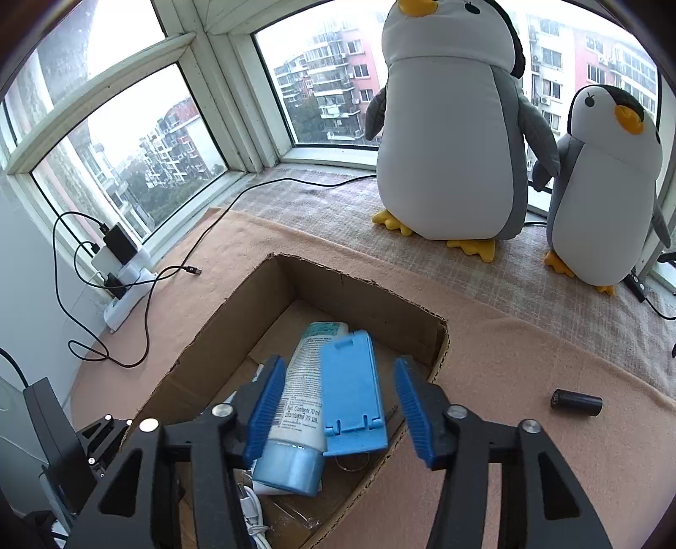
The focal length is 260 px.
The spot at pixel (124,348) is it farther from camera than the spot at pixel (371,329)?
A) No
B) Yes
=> B)
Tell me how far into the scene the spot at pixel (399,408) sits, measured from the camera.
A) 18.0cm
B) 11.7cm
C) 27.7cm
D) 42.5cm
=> A)
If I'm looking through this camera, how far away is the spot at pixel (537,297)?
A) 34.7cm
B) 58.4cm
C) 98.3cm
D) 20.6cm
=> D)
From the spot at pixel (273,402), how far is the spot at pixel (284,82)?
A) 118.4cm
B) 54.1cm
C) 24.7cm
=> B)
